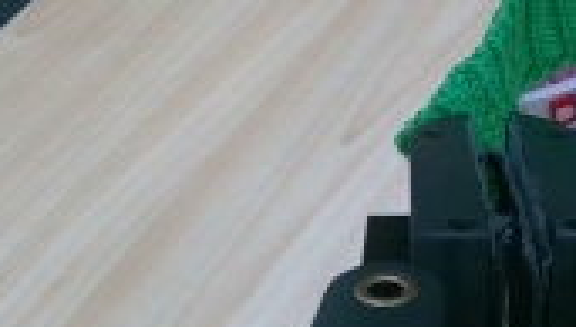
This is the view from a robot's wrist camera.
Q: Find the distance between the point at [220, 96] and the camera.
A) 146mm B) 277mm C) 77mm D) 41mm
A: B)
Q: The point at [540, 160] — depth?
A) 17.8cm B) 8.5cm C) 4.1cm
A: B)
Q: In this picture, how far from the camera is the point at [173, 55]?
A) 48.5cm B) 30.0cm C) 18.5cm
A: B)
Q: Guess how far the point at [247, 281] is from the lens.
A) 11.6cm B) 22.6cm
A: B)
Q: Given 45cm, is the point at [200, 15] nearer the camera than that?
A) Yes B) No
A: A)
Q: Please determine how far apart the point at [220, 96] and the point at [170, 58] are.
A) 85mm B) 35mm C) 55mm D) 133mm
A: B)
